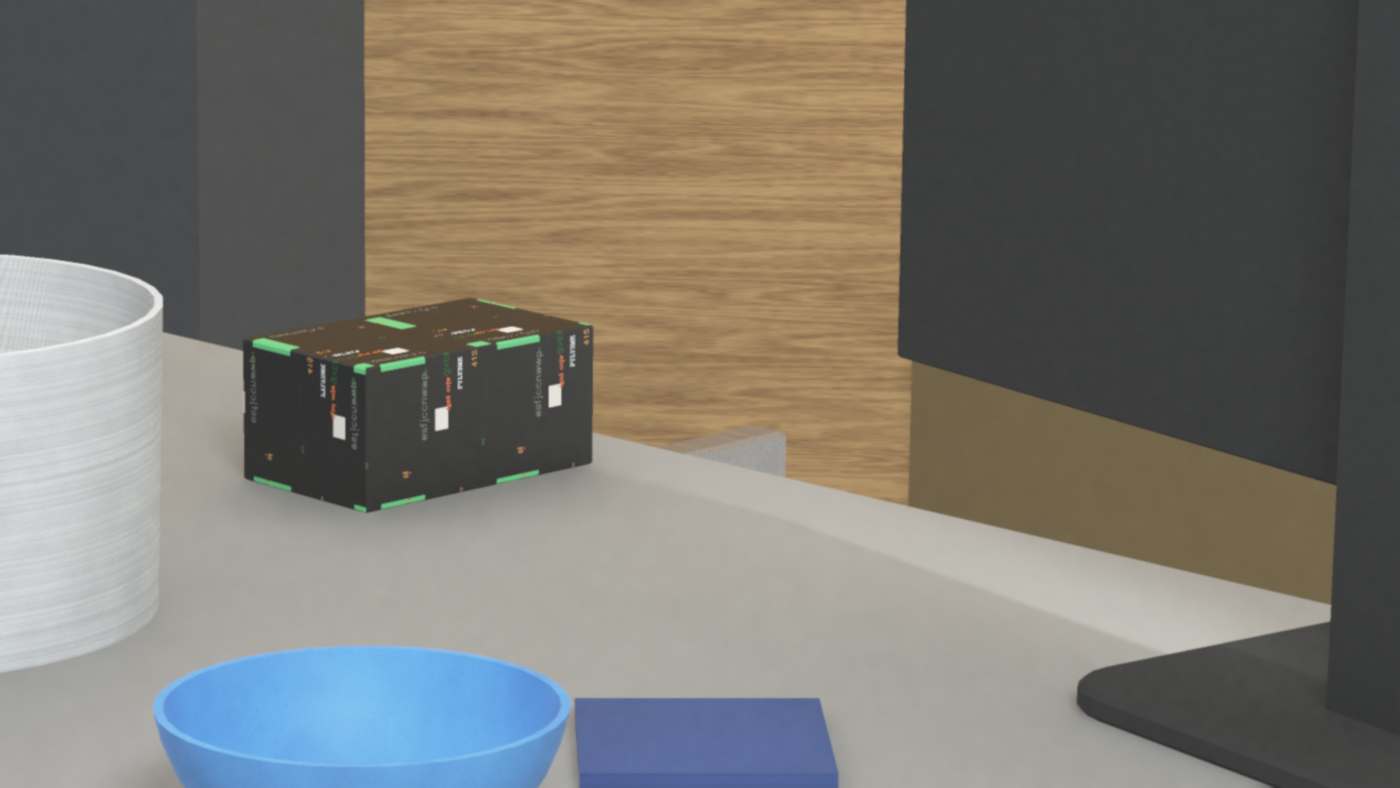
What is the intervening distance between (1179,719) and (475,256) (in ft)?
9.09

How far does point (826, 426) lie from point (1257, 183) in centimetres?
271.6

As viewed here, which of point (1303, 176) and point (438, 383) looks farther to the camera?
point (438, 383)

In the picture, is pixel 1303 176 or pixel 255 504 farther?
pixel 255 504

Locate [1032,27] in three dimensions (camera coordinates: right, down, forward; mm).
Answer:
(123, -135, 1640)

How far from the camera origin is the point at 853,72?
4188 millimetres

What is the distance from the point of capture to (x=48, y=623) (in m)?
1.58

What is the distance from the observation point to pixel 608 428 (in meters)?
4.27

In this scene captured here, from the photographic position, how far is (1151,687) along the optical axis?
5.047 ft

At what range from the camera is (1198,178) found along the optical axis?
1.58 metres

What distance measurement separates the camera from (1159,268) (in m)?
1.60

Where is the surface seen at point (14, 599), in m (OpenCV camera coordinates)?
(-0.242, 0.072, 1.569)

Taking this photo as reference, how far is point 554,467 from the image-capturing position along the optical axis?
186.9 centimetres

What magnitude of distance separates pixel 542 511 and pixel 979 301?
22.4 cm

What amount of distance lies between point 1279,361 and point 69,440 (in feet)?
1.40

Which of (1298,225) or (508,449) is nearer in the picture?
(1298,225)

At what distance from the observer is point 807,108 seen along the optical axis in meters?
4.20
